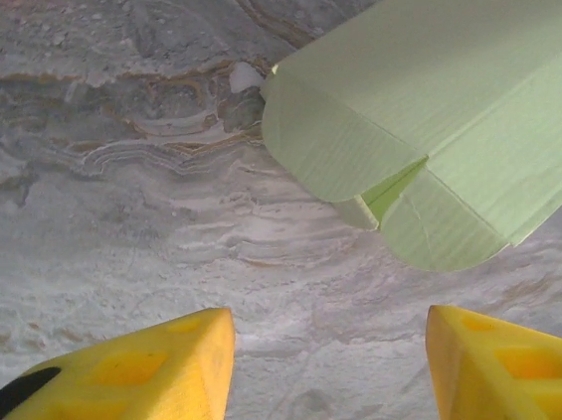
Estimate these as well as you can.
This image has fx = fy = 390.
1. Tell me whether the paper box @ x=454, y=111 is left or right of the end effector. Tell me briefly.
Right for the paper box @ x=454, y=111.
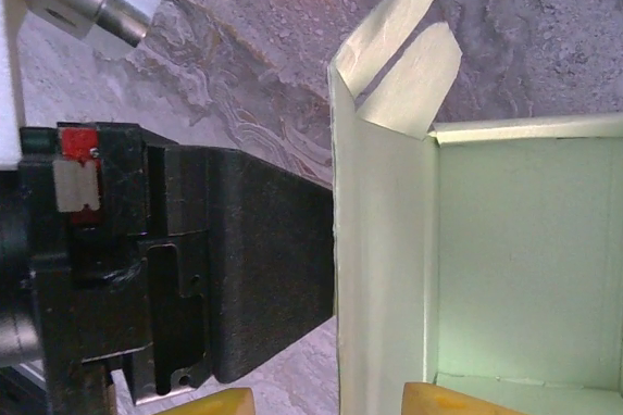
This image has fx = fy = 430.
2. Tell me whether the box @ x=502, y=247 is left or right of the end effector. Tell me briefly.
Right for the box @ x=502, y=247.
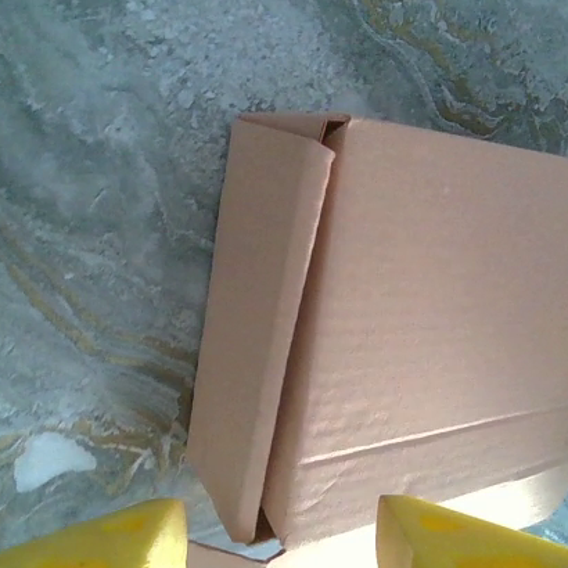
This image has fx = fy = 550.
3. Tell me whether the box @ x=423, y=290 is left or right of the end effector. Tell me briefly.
Right for the box @ x=423, y=290.
